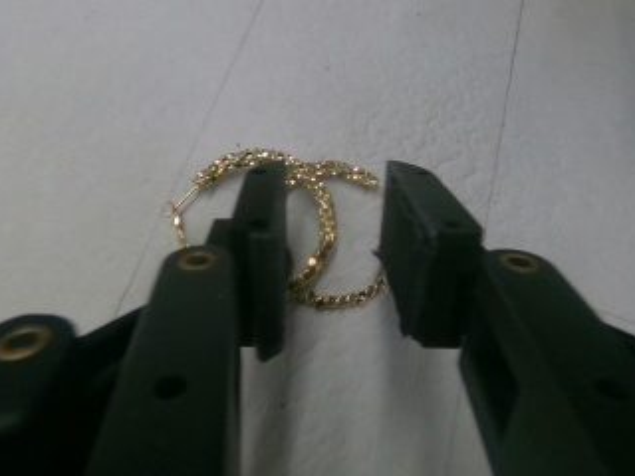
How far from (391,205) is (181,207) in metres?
0.06

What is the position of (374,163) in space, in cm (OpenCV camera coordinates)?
(1.7, -2.3, 13.2)

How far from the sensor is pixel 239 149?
128 millimetres

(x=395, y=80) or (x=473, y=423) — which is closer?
(x=473, y=423)

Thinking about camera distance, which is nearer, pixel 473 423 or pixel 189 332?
pixel 189 332

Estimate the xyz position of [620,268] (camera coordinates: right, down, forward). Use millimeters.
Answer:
(90, 9, 131)

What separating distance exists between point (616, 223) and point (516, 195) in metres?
0.03

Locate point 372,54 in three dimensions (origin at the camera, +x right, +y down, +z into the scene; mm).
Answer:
(19, -63, 148)

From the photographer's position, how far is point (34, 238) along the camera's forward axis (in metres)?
0.11

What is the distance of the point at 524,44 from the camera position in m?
0.16

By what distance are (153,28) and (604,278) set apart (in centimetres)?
16.2

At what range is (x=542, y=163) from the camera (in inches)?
5.53

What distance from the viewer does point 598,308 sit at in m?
0.12

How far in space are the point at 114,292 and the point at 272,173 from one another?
0.05m

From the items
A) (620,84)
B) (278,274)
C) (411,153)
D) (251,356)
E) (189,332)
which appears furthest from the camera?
(620,84)

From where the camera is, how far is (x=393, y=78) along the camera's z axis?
0.477 ft

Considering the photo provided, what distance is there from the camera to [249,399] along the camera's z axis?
0.340 feet

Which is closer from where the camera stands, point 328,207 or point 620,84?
point 328,207

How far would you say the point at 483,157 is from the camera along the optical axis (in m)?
0.14

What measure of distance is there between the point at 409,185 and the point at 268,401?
0.201 feet

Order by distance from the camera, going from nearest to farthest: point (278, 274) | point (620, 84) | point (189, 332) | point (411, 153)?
point (189, 332), point (278, 274), point (411, 153), point (620, 84)

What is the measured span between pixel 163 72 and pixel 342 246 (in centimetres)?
8.0

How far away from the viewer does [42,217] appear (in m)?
0.11
